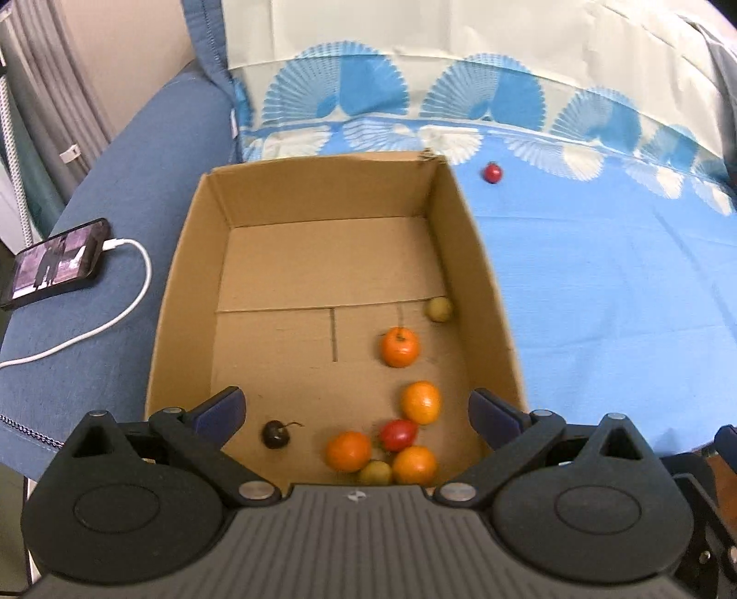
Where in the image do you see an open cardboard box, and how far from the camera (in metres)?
[184,286], 0.305 metres

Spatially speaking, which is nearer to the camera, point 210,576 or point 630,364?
point 210,576

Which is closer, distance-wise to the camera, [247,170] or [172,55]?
[247,170]

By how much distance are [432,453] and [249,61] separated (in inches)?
26.12

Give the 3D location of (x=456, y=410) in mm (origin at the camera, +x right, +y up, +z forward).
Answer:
(98, -104, 329)

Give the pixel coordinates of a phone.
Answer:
(55, 262)

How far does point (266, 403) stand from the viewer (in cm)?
33.7

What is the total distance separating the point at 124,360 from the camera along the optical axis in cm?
25.9

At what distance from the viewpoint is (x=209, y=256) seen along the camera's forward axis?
1.212 feet

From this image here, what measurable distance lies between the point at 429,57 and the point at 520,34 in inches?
7.70

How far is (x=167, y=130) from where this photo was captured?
1.310 ft

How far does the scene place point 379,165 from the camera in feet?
1.233

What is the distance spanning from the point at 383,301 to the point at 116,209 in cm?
33.5

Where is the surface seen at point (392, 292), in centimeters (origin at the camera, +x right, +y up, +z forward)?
(3.8, 1.9, 39.8)

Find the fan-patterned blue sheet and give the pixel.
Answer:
(599, 300)

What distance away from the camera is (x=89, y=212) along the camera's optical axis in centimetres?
30.5

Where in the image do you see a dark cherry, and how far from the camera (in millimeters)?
[276,434], 296 millimeters

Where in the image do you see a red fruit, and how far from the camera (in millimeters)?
(399, 434), 293 millimeters

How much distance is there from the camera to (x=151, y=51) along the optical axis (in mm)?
552

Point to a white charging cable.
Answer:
(139, 298)

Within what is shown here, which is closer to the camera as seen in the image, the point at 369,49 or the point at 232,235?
the point at 232,235

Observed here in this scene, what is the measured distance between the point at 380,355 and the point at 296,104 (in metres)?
0.495

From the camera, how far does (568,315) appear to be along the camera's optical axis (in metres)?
0.405
